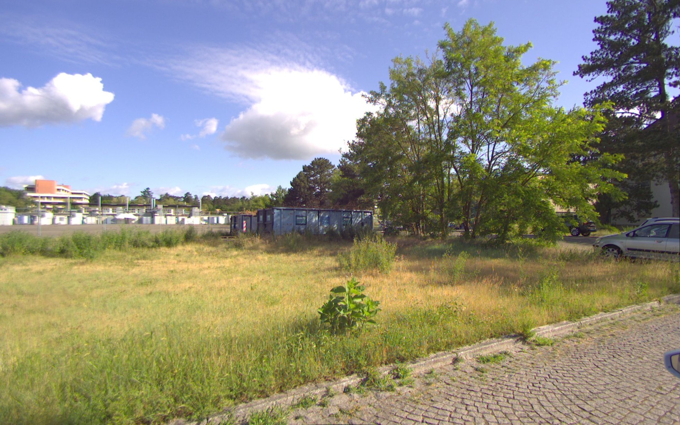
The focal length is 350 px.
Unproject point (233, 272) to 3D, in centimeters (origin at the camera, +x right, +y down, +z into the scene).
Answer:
(-279, 141, 896)

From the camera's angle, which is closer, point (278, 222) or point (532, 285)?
point (532, 285)

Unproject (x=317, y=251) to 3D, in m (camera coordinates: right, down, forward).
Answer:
(-0.97, 1.33, 13.28)

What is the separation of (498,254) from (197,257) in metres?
10.3

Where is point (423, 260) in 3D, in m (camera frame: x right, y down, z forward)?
(2.52, 1.36, 10.92)

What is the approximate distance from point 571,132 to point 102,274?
14.1m

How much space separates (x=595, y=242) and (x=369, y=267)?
9.25 meters

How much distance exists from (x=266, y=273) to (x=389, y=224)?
1078 cm

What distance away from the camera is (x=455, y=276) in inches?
320

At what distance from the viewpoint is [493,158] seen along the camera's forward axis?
56.3ft

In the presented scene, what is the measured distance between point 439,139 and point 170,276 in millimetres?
12148

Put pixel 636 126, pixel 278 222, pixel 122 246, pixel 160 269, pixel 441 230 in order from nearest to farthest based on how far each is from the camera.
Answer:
pixel 160 269 → pixel 122 246 → pixel 441 230 → pixel 278 222 → pixel 636 126

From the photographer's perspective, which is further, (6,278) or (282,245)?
(282,245)

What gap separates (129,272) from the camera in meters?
9.02

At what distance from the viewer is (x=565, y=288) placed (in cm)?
635

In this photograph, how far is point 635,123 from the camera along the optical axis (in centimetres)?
2531

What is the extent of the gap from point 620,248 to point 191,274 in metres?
12.4

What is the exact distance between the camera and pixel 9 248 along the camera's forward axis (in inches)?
458

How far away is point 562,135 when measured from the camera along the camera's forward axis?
11730mm

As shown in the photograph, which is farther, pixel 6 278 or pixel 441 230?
pixel 441 230

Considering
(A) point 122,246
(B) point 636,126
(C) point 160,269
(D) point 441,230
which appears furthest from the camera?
(B) point 636,126

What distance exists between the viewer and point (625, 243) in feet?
39.2

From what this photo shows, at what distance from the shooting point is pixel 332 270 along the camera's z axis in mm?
9377
